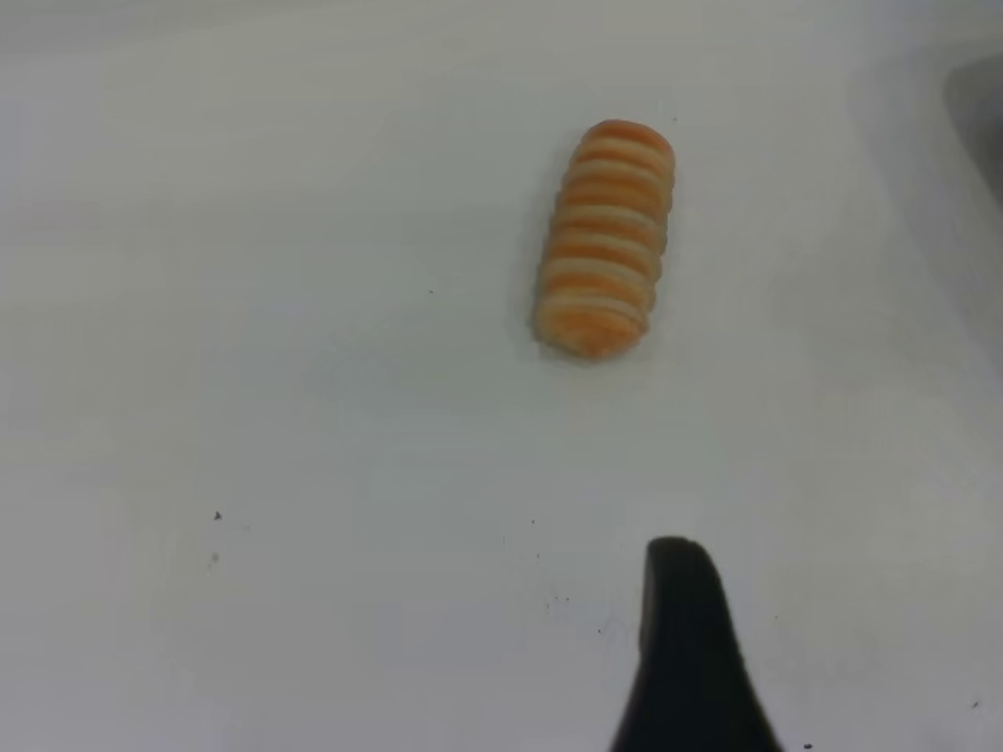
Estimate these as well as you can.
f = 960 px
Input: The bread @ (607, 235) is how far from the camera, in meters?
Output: The camera is separated from the bread @ (607, 235) by 0.517 meters.
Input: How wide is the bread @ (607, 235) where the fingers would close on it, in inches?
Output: The true width of the bread @ (607, 235) is 2.6 inches.
